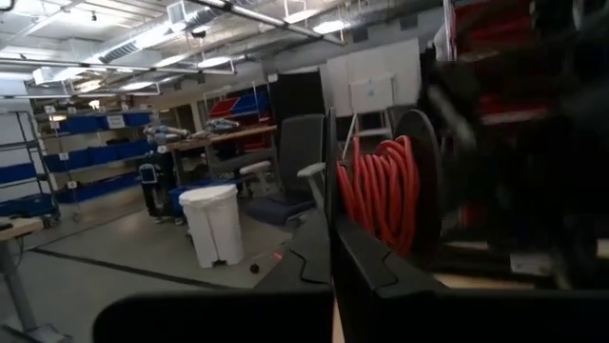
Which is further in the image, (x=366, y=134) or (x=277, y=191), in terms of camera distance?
(x=366, y=134)

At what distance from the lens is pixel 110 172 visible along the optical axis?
191.54 inches

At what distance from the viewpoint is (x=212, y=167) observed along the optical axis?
11.263ft

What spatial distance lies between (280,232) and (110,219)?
9.866ft

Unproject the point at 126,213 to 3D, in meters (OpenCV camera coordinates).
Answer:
(-2.736, 0.603, 4.637)

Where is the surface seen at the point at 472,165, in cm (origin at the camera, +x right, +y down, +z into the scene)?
(9.4, -0.5, 17.4)

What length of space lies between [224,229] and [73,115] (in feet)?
12.397

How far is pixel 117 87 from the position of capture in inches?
228.12

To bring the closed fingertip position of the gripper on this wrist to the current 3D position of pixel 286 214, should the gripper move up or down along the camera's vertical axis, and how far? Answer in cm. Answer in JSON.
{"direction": "down", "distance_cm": 24.3}

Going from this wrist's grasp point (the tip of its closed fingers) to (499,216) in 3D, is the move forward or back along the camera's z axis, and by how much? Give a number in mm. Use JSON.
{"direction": "forward", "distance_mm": 62}

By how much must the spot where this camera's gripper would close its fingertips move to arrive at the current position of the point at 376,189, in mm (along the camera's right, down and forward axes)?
(18, -13, 12)

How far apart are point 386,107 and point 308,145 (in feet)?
9.808

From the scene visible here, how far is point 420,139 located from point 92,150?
5.564 meters

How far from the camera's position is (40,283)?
2.700 meters

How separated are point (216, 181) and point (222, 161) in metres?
0.480

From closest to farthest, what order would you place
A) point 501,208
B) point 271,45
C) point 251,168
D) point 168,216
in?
1. point 501,208
2. point 251,168
3. point 168,216
4. point 271,45

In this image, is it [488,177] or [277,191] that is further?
[277,191]

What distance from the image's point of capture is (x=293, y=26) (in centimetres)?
502.3

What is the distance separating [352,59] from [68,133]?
4461 millimetres

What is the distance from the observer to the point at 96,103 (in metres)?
5.390

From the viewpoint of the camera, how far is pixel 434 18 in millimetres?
4941

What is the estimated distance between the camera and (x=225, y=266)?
2.487 metres

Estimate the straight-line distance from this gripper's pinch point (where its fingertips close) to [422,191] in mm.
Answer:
41

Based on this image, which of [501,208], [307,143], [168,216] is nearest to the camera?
[501,208]

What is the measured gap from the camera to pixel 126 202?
4.971m

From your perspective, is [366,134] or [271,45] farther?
[271,45]

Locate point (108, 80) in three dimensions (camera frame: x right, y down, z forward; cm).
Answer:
(-371.6, -175.2, 570.6)
